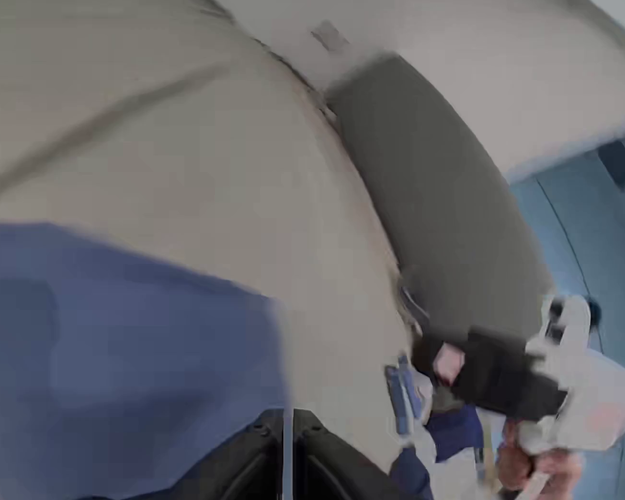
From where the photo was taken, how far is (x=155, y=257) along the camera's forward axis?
0.19 m

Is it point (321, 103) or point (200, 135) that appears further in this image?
point (321, 103)

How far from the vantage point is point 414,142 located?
1040mm

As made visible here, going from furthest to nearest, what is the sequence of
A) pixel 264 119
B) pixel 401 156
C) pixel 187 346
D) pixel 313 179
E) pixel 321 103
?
pixel 321 103
pixel 401 156
pixel 313 179
pixel 264 119
pixel 187 346

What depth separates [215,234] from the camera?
26.1 cm

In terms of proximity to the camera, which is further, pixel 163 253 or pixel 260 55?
pixel 260 55

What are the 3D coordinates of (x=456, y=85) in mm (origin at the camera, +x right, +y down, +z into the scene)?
(682, -803, 1049)

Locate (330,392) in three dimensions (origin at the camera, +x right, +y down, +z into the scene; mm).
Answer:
(25, 177, 308)

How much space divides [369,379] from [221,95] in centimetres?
55.4

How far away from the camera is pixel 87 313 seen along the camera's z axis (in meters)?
0.12

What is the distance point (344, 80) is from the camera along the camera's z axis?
1283 millimetres

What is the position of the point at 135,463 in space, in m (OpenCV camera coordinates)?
(-0.101, 0.118, 0.099)

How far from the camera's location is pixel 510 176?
0.85 m

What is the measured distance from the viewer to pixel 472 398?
16.9 cm

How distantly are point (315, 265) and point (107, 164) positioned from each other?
31.5 cm

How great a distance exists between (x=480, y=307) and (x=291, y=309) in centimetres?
73.4

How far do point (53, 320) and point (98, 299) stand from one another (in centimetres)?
3.4

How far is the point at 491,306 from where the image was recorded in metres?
0.75

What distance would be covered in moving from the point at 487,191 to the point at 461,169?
127 mm

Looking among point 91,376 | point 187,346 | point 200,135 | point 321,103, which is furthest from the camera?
point 321,103

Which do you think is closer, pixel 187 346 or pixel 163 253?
pixel 187 346

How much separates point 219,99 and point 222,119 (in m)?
0.06

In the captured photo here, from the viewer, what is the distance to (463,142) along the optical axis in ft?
3.02
